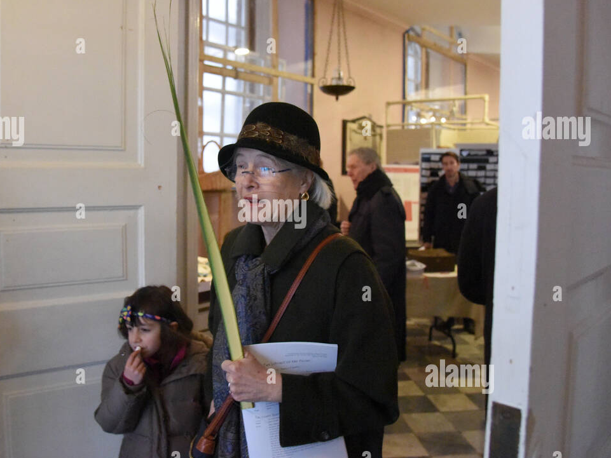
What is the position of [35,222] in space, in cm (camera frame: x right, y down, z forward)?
(-86, -2, 160)

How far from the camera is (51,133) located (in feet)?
5.30

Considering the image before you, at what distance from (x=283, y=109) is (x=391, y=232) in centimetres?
251

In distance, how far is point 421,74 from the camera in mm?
9231

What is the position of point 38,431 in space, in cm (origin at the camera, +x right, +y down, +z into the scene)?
(-87, 66, 163)

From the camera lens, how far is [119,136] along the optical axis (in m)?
1.75

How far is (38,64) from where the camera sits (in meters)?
1.59

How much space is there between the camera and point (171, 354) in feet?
5.20

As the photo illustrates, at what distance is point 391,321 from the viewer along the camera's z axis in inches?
46.8

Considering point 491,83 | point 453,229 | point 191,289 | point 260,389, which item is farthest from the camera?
point 491,83

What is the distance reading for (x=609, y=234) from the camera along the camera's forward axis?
995 mm

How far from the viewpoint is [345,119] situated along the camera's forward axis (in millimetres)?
7047

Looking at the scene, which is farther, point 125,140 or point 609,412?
point 125,140

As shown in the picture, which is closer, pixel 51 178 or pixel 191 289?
pixel 51 178

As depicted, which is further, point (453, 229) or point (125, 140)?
point (453, 229)

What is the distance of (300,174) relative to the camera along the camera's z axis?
126 cm

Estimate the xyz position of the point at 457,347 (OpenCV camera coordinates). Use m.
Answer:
(1.40, 1.10, 4.88)

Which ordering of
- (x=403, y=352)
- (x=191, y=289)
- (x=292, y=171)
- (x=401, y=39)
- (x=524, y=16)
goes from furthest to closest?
(x=401, y=39), (x=403, y=352), (x=191, y=289), (x=292, y=171), (x=524, y=16)

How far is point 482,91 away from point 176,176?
11203 mm

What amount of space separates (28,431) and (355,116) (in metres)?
6.30

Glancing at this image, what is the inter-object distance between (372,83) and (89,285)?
6.51m

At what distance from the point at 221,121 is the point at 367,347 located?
4.63m

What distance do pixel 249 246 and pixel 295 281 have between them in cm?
16
